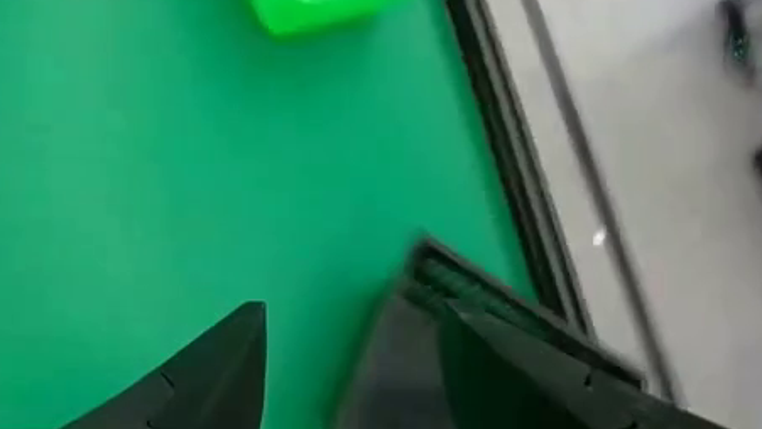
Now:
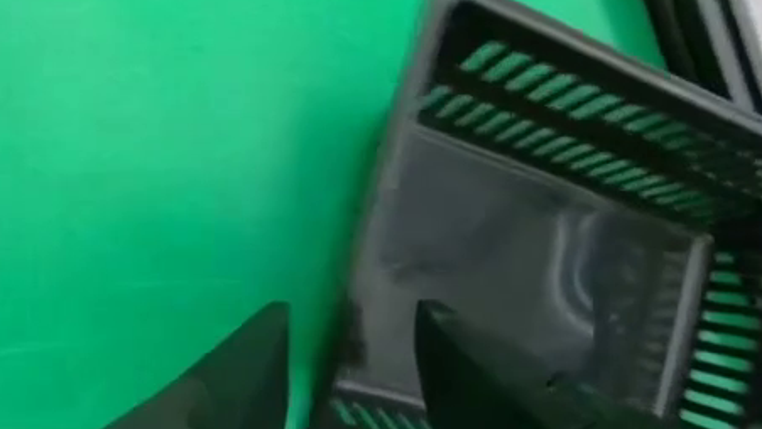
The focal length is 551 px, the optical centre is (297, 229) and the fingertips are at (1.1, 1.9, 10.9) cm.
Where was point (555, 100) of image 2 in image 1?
[474, 298]
